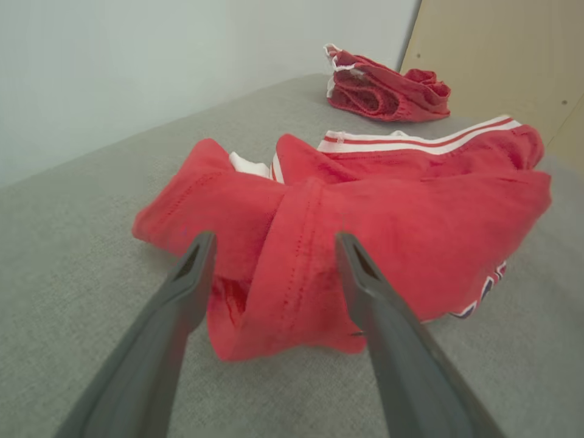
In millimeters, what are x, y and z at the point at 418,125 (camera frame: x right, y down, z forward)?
(158, -117, 388)

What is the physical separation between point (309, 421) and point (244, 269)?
8.2cm

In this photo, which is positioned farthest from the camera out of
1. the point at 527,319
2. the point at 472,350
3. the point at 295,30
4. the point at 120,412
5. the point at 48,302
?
the point at 295,30

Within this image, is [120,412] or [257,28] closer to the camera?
[120,412]

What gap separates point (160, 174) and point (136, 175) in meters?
0.022

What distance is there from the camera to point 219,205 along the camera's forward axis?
14.6 centimetres

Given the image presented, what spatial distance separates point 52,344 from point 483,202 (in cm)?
23.2

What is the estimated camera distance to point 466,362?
0.609ft

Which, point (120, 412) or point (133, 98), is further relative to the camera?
point (133, 98)

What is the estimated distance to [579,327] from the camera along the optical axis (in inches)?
8.74

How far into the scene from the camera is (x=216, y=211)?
0.477 feet

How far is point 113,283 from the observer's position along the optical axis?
171mm

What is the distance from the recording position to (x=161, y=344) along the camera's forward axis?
6.3cm

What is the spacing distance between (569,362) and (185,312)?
0.258 m

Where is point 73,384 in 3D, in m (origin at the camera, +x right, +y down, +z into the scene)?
(-0.105, 0.080, 0.126)

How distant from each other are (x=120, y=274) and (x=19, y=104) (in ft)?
1.173

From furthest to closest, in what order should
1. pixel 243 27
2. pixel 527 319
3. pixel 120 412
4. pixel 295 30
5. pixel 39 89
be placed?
1. pixel 295 30
2. pixel 243 27
3. pixel 39 89
4. pixel 527 319
5. pixel 120 412

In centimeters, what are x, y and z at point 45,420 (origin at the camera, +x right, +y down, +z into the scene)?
(-10.9, 9.0, 11.4)

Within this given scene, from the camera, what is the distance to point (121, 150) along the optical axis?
11.72 inches

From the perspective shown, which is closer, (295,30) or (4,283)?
(4,283)

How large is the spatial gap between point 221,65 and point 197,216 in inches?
21.50

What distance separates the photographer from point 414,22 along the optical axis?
3.557 ft

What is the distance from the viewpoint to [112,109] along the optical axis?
455mm
